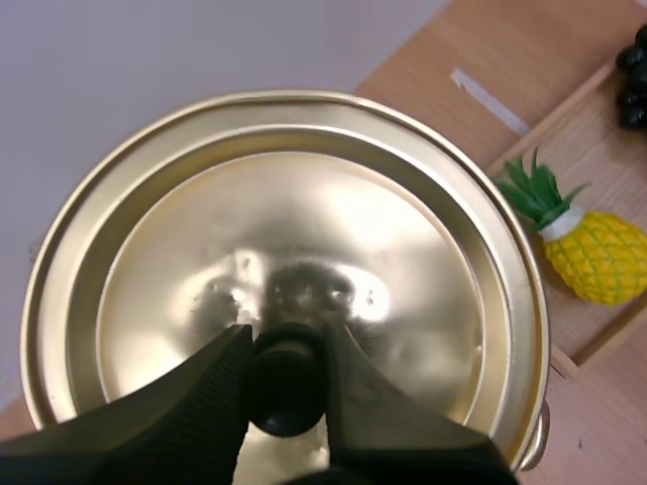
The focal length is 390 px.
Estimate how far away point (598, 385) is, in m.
0.304
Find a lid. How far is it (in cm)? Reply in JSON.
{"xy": [261, 209], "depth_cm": 15.8}
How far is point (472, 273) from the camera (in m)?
0.159
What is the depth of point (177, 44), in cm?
43.0
